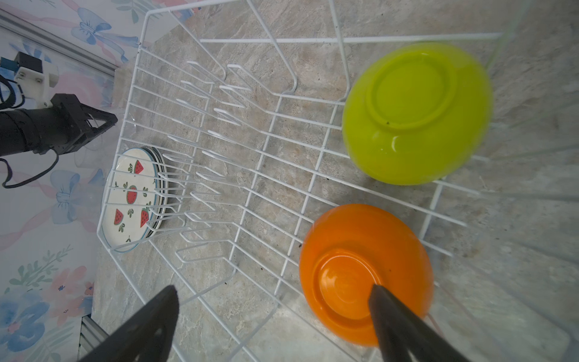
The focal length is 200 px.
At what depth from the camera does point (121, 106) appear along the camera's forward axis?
0.591 meters

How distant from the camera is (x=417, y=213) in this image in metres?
0.199

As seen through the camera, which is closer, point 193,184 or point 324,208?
point 324,208

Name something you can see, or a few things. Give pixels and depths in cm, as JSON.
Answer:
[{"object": "glossy lime-green round bowl", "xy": [416, 112], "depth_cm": 13.6}, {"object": "glossy orange round bowl", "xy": [363, 272], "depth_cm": 14.9}]

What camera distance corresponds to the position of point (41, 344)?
0.542m

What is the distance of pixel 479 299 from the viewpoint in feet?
0.561

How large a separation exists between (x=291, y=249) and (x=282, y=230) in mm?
28

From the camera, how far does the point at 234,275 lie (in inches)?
12.39

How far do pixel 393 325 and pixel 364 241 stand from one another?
0.273 feet

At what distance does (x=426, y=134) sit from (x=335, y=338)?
21.9 centimetres

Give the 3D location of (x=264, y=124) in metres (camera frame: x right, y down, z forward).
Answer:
(-0.015, -0.082, 0.310)

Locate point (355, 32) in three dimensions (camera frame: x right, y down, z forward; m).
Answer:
(0.099, -0.170, 0.247)

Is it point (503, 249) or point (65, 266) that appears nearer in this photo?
point (503, 249)

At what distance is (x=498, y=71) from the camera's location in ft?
0.580

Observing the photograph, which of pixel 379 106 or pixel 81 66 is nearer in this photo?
pixel 379 106

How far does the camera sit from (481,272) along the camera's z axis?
170mm

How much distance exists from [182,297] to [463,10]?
0.528 meters

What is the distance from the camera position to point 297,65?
0.287m
